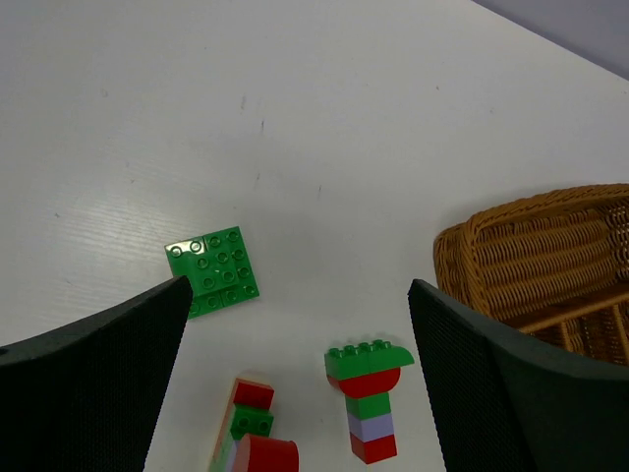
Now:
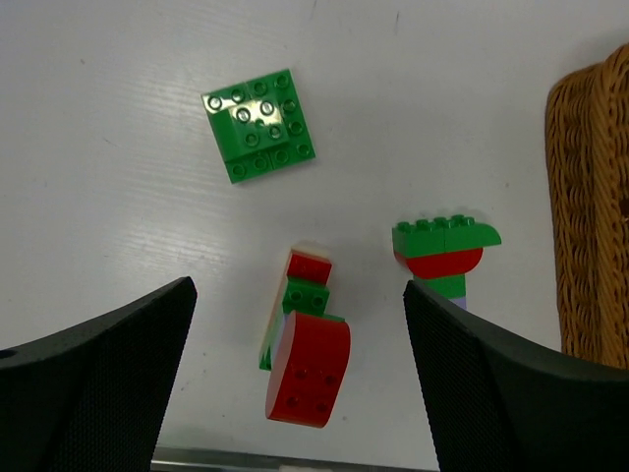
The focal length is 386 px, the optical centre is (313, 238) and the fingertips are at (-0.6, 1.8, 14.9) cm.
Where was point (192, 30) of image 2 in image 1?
[157, 194]
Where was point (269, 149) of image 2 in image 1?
[221, 290]
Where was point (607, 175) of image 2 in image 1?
[481, 304]
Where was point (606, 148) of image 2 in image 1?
[477, 285]
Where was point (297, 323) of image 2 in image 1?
[251, 444]
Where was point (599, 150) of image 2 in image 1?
[472, 286]
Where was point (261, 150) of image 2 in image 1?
[215, 291]
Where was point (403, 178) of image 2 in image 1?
[331, 311]
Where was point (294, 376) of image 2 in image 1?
out of view
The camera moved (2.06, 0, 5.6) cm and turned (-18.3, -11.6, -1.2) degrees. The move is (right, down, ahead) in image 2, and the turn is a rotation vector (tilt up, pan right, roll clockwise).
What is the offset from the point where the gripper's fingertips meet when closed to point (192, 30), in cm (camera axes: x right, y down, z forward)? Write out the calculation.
Same point in image 1: (157, 194)
Lens distortion: small
With the camera's turn undone = (157, 194) rotated by (18.3, 11.6, 1.2) degrees = (235, 64)
Parallax in x = 235 - 192 = 43 px
Pixels from centre = 235 - 313 = -78 px
Depth = (focal length * move right - pixels from centre * move ahead) / parallax = (386 * 2.06 - (-78) * 5.6) / 43 = (795.16 - (-436.8)) / 43 = 1231.96 / 43 = 28.7 cm
Right of the camera: about -9.1 cm
Down from the camera: about -15.7 cm
Offset = (right, down, depth) - fingertips = (-9.1, -15.7, 28.7) - (-0.6, 1.8, 14.9) = (-8.5, -17.5, 13.8) cm
If I closed now, would that point be between the fingertips? no
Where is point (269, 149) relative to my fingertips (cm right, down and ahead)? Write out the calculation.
Same point in image 1: (221, 290)
Lens distortion: small
With the camera's turn undone = (221, 290) rotated by (18.3, 11.6, 1.2) degrees = (301, 164)
Parallax in x = 301 - 269 = 32 px
Pixels from centre = 301 - 313 = -12 px
Depth = (focal length * move right - pixels from centre * move ahead) / parallax = (386 * 2.06 - (-12) * 5.6) / 32 = (795.16 - (-67.2)) / 32 = 862.36 / 32 = 26.9 cm
Right of the camera = (x - centre x) * depth / focal length = (269 - 313) * 26.9 / 386 = -3.1 cm
Down from the camera = (y - centre y) * depth / focal length = (149 - 238) * 26.9 / 386 = -6.2 cm
Offset = (right, down, depth) - fingertips = (-3.1, -6.2, 26.9) - (-0.6, 1.8, 14.9) = (-2.5, -8.0, 12.0) cm
If I closed now, would that point be between the fingertips? no
